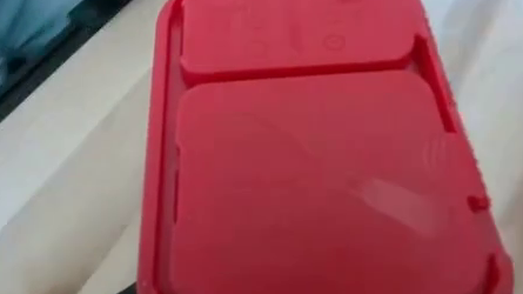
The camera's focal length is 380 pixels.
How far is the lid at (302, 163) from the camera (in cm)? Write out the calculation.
Actual span ≈ 4.9 cm
Edge pixels: (144, 172), (473, 155)
Span in pixels = √((473 − 144)² + (172 − 155)²) = 329 px
Depth = focal length × actual span / span in pixels = 380 × 4.9 / 329 = 5.7 cm
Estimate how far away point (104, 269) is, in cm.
15.1
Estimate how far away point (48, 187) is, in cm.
16.9
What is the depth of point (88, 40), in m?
0.211
